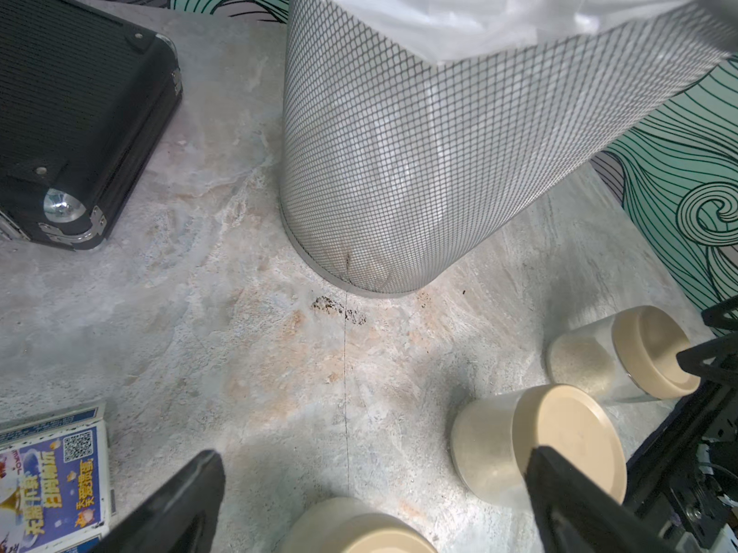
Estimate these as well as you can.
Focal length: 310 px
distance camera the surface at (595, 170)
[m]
0.636 m

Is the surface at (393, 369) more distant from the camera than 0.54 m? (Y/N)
N

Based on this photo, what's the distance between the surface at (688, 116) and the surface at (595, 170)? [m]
0.155 m

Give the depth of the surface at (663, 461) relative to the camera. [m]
0.370 m

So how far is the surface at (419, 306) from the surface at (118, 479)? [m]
0.288 m

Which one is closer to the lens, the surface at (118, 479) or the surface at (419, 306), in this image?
the surface at (118, 479)

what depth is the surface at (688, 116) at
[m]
0.559 m

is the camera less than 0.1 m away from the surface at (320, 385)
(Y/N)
N

